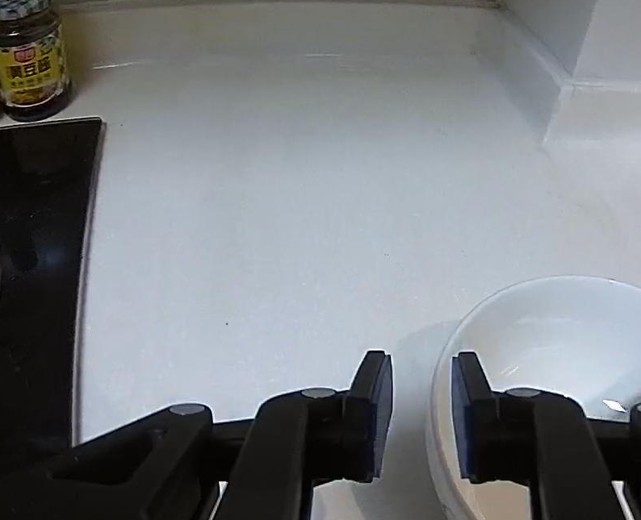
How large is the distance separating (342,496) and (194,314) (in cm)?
13.3

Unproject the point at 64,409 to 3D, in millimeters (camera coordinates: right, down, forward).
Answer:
(-135, 76, 288)

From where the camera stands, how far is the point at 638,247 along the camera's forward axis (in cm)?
40.7

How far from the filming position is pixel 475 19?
0.554 meters

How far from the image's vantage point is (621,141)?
0.501 metres

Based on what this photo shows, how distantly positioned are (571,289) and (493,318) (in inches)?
1.81

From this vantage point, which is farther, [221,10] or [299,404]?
[221,10]

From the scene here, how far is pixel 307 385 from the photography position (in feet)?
1.035

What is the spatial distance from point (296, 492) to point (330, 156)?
0.392 metres

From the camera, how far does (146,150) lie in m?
0.443

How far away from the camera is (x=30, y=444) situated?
0.888 ft

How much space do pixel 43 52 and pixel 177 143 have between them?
137 mm

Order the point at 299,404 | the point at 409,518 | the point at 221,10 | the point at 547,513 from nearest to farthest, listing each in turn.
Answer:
1. the point at 547,513
2. the point at 299,404
3. the point at 409,518
4. the point at 221,10

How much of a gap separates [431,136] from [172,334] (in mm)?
268

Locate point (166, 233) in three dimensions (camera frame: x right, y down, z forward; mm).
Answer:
(-100, -16, 386)

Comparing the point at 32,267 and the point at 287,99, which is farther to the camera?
the point at 287,99

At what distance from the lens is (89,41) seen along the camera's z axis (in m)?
0.501

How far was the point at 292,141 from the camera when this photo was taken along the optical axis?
46.1 cm

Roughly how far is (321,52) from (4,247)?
34.4cm

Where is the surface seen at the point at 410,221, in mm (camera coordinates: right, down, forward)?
(61, -26, 409)

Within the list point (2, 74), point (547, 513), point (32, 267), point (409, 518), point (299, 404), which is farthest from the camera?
point (2, 74)

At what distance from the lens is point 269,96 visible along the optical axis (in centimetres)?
50.4

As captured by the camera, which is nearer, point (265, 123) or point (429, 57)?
point (265, 123)
